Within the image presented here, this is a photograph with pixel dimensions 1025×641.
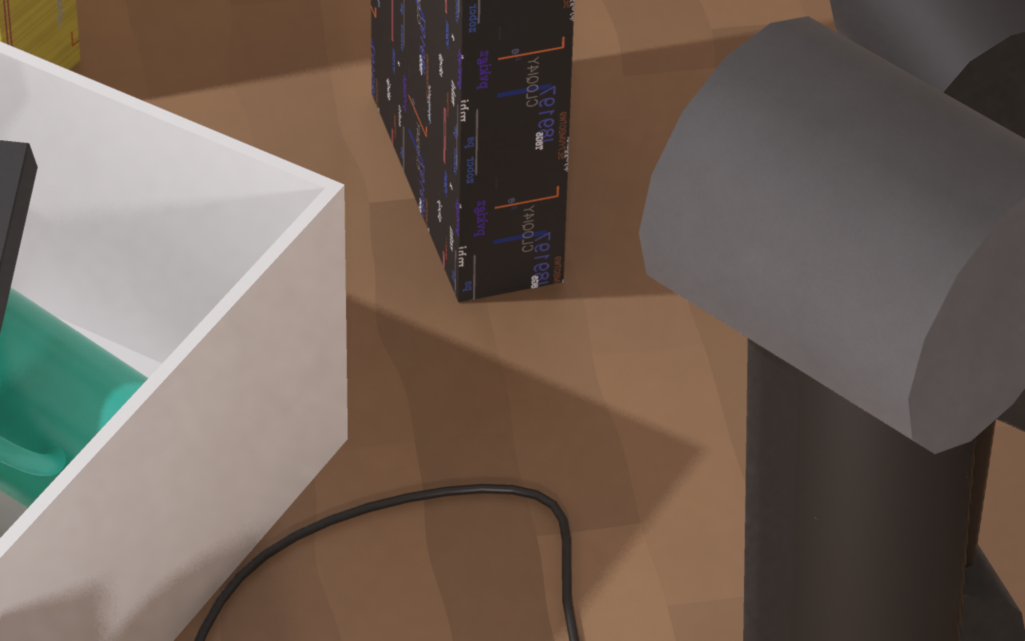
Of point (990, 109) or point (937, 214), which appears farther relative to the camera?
point (990, 109)

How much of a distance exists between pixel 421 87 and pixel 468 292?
0.107 metres

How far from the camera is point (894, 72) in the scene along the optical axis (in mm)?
1135

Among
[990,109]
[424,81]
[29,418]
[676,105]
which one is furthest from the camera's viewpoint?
[676,105]

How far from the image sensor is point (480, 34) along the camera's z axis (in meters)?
1.935

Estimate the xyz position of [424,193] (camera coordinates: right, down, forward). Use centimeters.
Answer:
(-4.6, -6.6, 208.6)

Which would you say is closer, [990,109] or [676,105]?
[990,109]

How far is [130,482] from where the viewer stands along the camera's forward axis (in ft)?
5.852

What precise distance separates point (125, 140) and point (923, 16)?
1.786 feet

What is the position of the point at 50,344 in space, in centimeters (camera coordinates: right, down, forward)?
(-21.4, 1.1, 185.7)

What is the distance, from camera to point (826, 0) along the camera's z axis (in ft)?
7.338

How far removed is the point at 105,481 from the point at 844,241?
721 mm

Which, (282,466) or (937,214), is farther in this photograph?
(282,466)

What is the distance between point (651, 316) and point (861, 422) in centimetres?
90.2

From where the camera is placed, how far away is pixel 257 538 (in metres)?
1.934

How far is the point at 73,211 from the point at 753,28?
1.434 ft

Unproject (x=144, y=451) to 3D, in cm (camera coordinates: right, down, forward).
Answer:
(-16.4, 5.8, 178.4)

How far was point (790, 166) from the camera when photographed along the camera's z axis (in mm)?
1108

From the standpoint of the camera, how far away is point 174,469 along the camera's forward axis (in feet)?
5.969

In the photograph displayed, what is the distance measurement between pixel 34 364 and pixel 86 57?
0.379 meters

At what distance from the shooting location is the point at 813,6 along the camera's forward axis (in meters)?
2.232

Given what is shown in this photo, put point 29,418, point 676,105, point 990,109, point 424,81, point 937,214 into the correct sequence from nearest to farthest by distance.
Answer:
point 937,214
point 990,109
point 29,418
point 424,81
point 676,105

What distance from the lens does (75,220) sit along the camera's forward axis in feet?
6.503
